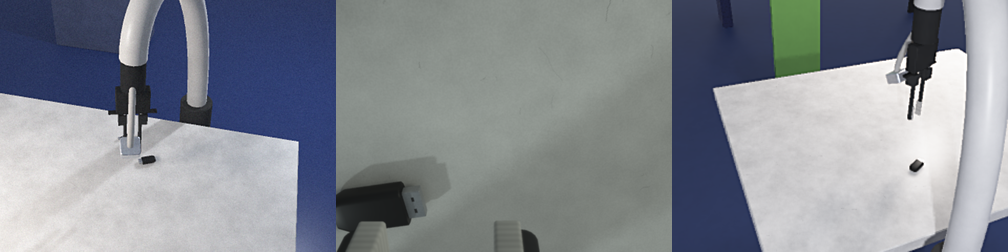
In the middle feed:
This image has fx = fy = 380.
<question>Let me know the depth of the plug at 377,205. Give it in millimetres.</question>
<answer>roughly 167 mm</answer>
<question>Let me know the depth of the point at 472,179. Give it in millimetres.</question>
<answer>roughly 177 mm</answer>
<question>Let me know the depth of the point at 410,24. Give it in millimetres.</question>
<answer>roughly 144 mm</answer>
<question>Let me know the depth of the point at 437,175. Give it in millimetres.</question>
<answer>roughly 175 mm</answer>
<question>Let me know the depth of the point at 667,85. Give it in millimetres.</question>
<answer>roughly 162 mm</answer>
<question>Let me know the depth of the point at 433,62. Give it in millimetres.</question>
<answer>roughly 151 mm</answer>
